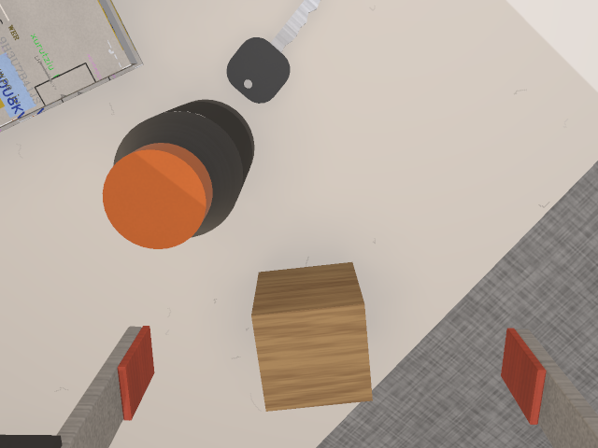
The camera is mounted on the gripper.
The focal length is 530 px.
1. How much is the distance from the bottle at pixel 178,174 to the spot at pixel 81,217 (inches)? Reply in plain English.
Close to 5.1 in.
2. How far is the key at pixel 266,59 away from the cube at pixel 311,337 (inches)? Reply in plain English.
~4.9 in
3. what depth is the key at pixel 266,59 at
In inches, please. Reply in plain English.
It's about 9.2 in away.
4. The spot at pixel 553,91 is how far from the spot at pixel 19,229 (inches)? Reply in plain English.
They're about 10.4 in apart.
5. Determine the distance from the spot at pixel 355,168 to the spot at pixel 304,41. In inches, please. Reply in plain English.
About 2.5 in apart.
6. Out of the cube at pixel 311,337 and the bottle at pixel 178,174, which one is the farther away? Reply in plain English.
It would be the cube.
